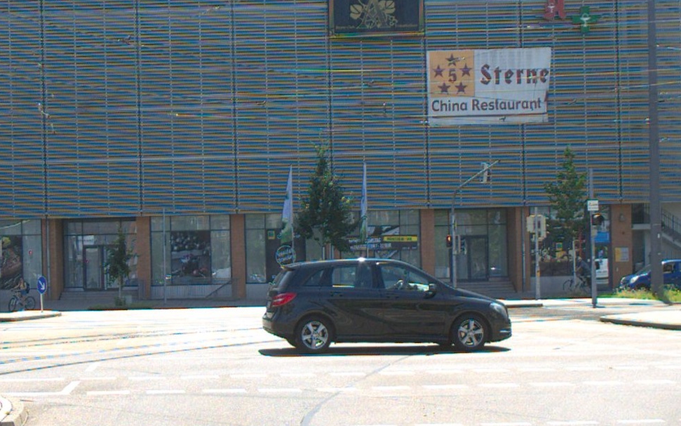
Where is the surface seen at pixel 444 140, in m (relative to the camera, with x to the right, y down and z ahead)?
(5.83, -3.84, 64.45)

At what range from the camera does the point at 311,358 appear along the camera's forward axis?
58.0 feet

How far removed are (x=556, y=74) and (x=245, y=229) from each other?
19386mm

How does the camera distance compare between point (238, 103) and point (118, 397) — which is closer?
point (118, 397)

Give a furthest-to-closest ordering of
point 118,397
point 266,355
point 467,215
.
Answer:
1. point 467,215
2. point 266,355
3. point 118,397

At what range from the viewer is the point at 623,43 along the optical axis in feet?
215

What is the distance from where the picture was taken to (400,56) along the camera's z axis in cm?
6449

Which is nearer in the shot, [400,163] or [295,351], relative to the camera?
[295,351]

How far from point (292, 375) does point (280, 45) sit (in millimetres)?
49783

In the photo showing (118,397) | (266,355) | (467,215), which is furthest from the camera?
(467,215)

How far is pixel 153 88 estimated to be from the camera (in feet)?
208

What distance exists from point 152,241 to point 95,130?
22.1 ft

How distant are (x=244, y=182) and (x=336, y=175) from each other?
16.9 ft

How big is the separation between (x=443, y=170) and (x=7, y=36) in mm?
25570

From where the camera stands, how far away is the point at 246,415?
1163 cm

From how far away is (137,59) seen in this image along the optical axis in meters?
63.7

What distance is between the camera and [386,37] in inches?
2527

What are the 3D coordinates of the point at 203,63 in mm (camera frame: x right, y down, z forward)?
(-7705, -8006, 63702)

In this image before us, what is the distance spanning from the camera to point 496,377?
50.5 feet

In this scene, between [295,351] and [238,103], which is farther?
[238,103]

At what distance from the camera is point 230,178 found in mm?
63512

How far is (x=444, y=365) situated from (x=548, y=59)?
5014 centimetres

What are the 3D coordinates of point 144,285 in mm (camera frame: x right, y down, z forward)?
(-11069, 3915, 63398)
